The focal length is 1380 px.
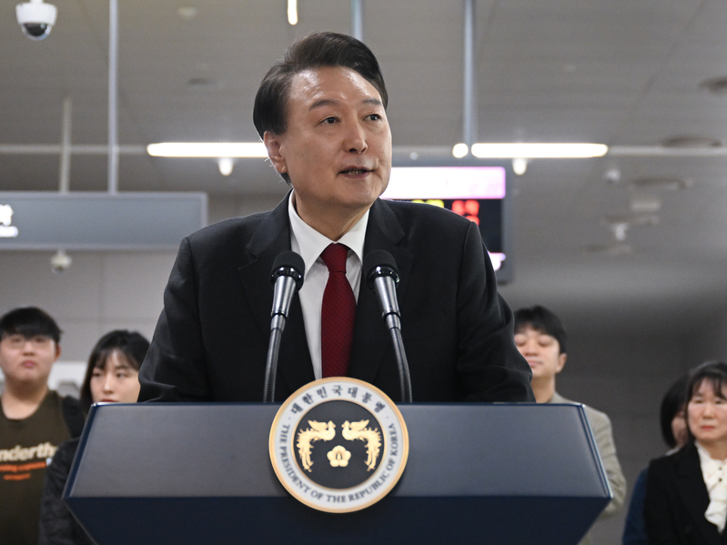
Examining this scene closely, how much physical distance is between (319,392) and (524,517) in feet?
0.68

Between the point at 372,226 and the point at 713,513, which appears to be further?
the point at 713,513

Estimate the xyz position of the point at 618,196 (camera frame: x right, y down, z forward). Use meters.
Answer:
(2.00, -0.60, 10.90)

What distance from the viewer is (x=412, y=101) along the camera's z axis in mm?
8503

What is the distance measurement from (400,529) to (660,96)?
7.48m

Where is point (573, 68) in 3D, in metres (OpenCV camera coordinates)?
(1.17, -1.14, 7.77)

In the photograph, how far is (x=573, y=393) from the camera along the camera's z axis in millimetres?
19612

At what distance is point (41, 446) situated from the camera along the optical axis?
14.6 ft

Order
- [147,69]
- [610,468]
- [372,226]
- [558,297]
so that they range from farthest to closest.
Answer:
1. [558,297]
2. [147,69]
3. [610,468]
4. [372,226]

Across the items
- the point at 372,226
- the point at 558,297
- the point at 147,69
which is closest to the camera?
the point at 372,226

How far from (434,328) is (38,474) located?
120 inches

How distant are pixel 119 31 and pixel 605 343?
13.4 meters

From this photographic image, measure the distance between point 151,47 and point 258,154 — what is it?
2.27 metres

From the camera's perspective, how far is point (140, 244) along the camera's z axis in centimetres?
607

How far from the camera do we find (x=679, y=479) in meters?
4.18

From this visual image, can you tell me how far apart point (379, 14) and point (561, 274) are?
309 inches

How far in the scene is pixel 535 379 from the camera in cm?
435

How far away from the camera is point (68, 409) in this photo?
4.56 meters

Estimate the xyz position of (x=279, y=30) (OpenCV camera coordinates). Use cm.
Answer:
(-44, -126, 719)

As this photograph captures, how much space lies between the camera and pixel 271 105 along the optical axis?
5.69ft

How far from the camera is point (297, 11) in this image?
691 centimetres

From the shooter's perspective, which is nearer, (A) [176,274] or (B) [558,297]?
(A) [176,274]

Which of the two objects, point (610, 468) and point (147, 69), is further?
point (147, 69)
